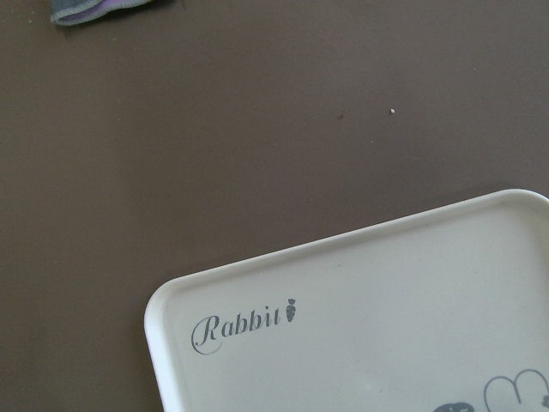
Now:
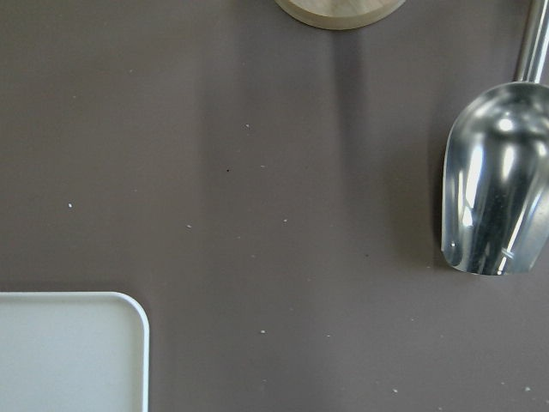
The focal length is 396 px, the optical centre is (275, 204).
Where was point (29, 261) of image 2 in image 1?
[359, 192]
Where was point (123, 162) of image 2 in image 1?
[444, 41]
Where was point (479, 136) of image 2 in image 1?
out of view
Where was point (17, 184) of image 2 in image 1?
[313, 107]
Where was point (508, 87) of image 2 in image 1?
out of view
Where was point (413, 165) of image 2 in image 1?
out of view
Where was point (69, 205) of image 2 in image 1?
[392, 111]
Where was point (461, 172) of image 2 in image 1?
out of view
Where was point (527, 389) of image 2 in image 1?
out of view
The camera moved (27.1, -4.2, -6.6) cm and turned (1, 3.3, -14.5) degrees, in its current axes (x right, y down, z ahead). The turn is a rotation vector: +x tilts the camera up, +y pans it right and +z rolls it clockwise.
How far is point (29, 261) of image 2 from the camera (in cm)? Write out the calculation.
In image 1: (359, 192)
Lens distortion: small
Without the rotation = (359, 192) rotated by (-1, -3.3, 14.5) degrees = (335, 217)
Parallax in x = 335 - 29 = 306 px
Pixels from centre = 335 - 275 = 60 px
Depth = (focal length · move right - pixels from centre · move ahead) / parallax = (396 · 27.1 - 60 · (-6.6)) / 306 = (10731.6 - (-396)) / 306 = 11127.6 / 306 = 36.4 cm
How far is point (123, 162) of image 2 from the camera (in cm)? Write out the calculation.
In image 1: (444, 41)
Lens distortion: small
Without the rotation = (444, 41) rotated by (-1, -3.3, 14.5) degrees = (450, 96)
Parallax in x = 450 - 123 = 327 px
Pixels from centre = 450 - 275 = 175 px
Depth = (focal length · move right - pixels from centre · move ahead) / parallax = (396 · 27.1 - 175 · (-6.6)) / 327 = (10731.6 - (-1155)) / 327 = 11886.6 / 327 = 36.4 cm
